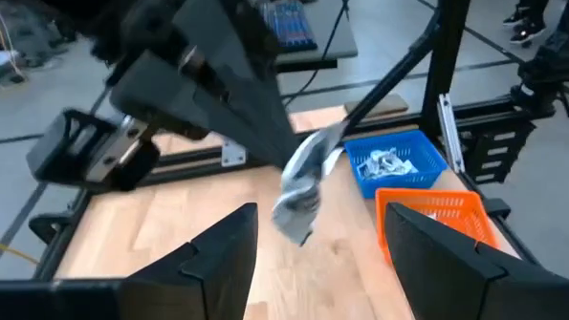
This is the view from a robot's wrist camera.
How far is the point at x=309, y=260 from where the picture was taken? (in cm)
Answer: 47.6 cm
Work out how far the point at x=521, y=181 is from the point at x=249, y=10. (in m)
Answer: 1.886 m
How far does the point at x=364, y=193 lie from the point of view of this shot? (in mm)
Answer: 543 mm
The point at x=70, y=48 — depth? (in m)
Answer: 4.086 m
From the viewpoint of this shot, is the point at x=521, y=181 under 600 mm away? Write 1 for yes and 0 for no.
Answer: 0
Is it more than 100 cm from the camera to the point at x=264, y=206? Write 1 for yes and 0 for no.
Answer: 0
